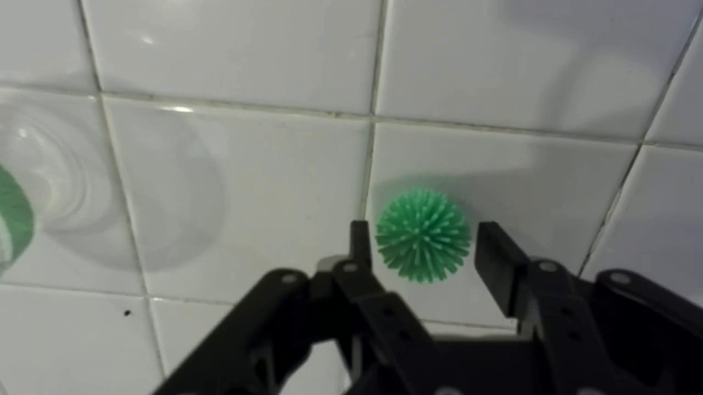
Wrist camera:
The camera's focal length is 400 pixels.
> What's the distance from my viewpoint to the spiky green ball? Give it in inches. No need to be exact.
6 in
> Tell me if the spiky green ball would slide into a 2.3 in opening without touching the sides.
yep
